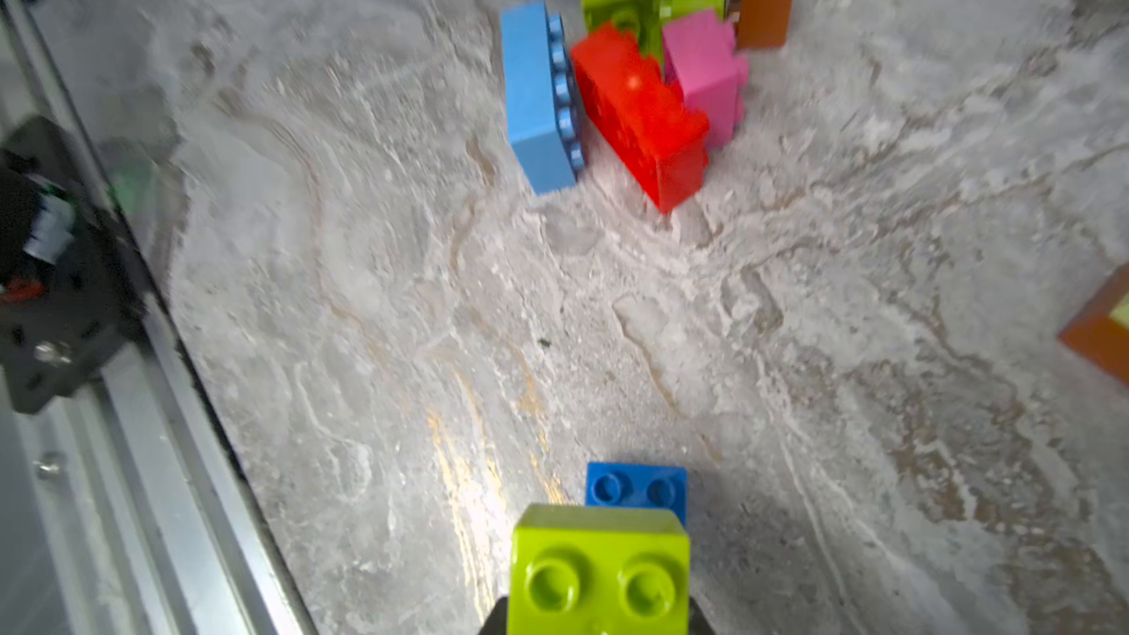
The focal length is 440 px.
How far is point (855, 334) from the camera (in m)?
0.15
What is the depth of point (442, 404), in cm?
17.8
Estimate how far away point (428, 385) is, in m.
0.18
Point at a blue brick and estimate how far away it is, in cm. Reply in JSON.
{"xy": [635, 487], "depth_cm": 13.5}
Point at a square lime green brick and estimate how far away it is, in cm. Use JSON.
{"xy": [597, 620], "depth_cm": 7.8}
